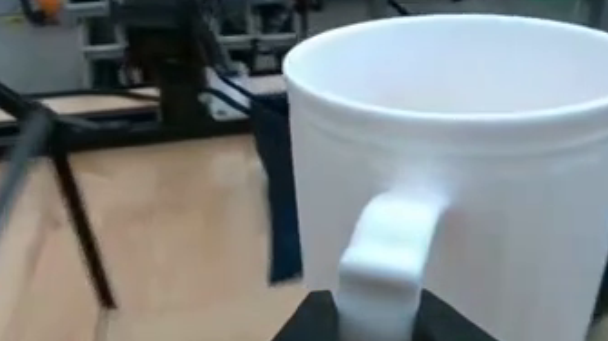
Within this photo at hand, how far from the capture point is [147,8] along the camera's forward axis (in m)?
0.616

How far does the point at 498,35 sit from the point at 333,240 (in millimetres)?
78

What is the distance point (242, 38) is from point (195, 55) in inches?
64.90

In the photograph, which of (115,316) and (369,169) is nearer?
(369,169)

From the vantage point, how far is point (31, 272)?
0.479 m

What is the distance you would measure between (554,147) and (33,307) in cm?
43.3

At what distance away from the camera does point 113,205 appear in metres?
0.570

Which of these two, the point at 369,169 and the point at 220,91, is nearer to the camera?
the point at 369,169

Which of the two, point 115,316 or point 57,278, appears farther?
point 57,278

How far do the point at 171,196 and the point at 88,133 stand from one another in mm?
159

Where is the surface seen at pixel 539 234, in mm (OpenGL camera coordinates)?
(46, -13, -114)

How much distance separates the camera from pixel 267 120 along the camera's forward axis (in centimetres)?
53.8

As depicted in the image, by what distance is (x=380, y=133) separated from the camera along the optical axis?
10.9 cm

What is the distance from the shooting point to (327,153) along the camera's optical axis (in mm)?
119

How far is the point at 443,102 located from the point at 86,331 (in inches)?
13.61

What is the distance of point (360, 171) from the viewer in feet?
0.373

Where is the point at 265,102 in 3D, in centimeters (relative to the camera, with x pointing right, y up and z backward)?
(-3.5, 6.2, -55.1)

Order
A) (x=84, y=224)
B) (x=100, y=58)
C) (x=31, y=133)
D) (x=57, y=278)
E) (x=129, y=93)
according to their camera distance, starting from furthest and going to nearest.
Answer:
1. (x=100, y=58)
2. (x=129, y=93)
3. (x=57, y=278)
4. (x=84, y=224)
5. (x=31, y=133)

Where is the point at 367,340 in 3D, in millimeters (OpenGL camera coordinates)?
(10, -27, -93)

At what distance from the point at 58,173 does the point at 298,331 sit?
27.3cm

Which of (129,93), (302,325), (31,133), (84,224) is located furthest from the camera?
(129,93)

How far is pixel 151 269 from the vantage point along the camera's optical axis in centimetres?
47.7

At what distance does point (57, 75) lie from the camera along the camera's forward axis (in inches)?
134.04
